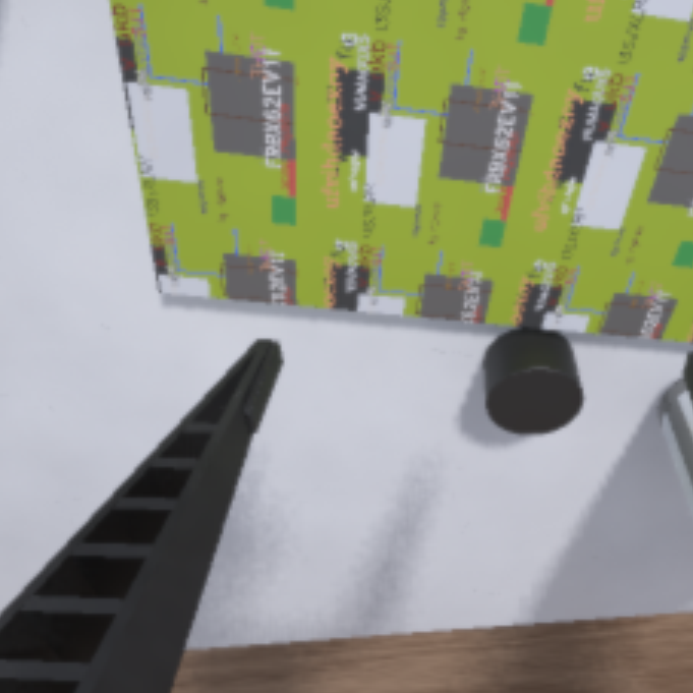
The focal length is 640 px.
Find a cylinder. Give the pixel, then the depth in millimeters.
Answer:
(532,383), 262 millimeters

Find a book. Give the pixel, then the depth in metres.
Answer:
(471, 68), 0.192 metres

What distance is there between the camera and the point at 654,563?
1.298 feet

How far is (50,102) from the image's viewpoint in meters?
0.23

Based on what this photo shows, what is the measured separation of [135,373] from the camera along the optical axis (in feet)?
1.07

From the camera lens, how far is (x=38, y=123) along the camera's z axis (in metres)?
0.24

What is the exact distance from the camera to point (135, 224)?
0.27 m

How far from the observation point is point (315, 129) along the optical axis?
0.706 feet

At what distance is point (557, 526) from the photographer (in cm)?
37.8

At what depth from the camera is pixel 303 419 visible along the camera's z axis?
1.100 ft
